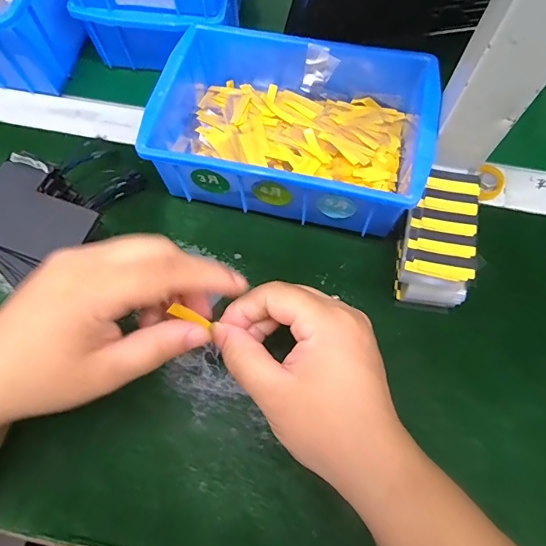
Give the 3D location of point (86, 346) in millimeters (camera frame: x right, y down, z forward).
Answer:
(-80, 31, 172)

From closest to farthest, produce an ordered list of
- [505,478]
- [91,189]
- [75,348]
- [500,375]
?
[75,348]
[505,478]
[500,375]
[91,189]

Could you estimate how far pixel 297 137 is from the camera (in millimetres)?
324

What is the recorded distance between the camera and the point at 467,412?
0.876 ft

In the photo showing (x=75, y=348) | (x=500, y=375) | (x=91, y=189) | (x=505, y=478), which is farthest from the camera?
(x=91, y=189)

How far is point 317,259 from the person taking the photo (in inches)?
12.31

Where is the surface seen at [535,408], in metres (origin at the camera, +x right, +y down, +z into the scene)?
(0.176, 0.091, 0.270)

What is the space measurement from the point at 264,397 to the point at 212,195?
177mm

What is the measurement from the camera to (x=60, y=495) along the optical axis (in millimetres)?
256

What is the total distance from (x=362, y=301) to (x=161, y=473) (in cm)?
18.0

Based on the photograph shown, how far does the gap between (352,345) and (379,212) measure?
0.13 m

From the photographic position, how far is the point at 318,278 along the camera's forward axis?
30.8 centimetres

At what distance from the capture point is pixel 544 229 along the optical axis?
1.064 feet

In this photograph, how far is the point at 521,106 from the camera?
23.9cm

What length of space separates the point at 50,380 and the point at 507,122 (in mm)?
292

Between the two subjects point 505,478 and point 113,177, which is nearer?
point 505,478

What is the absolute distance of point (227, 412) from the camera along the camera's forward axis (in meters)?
0.27

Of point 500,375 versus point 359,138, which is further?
point 359,138

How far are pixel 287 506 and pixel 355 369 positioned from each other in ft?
0.42

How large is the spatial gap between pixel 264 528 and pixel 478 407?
0.522 feet

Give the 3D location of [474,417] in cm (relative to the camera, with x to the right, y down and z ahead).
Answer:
(13.3, 9.5, 26.5)

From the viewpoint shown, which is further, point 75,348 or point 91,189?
point 91,189

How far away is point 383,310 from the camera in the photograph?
0.29 m
